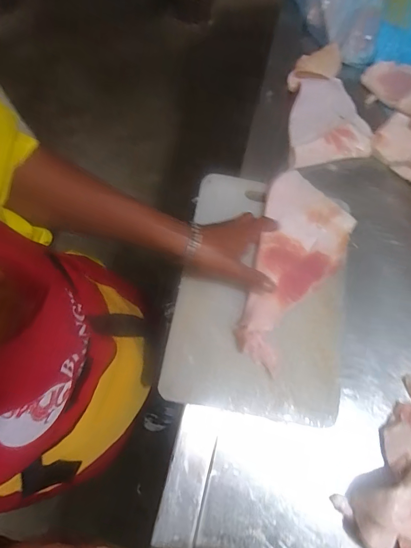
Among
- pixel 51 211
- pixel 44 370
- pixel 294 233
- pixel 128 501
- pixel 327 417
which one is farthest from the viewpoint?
pixel 128 501

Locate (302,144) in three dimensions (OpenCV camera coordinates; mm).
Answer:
(169, -224, 625)

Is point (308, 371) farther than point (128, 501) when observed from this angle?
No

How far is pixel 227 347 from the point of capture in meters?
0.490

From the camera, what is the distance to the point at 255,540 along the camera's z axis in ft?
1.450

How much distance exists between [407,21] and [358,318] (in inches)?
21.13

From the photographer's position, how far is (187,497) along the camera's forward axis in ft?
1.452

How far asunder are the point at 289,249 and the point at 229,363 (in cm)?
18.5

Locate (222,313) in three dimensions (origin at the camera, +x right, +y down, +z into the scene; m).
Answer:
(0.023, 0.055, 0.504)

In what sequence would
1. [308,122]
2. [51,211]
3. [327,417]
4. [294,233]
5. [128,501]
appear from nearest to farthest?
[51,211], [327,417], [294,233], [308,122], [128,501]

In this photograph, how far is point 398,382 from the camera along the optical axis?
492 mm

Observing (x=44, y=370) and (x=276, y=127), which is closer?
(x=44, y=370)

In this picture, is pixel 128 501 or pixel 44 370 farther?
pixel 128 501

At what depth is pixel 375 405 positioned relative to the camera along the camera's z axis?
48.7 cm

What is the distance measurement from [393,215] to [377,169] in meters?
0.086

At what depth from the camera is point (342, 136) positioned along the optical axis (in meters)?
0.610

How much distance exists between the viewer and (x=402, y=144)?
2.016 feet

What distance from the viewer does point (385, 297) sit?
0.539 m

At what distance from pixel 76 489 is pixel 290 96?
122.9 centimetres

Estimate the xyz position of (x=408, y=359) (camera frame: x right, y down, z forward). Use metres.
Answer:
(0.283, 0.119, 0.500)

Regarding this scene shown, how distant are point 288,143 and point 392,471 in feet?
1.694

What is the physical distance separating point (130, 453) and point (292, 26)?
1.255m

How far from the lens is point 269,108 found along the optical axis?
2.116 ft
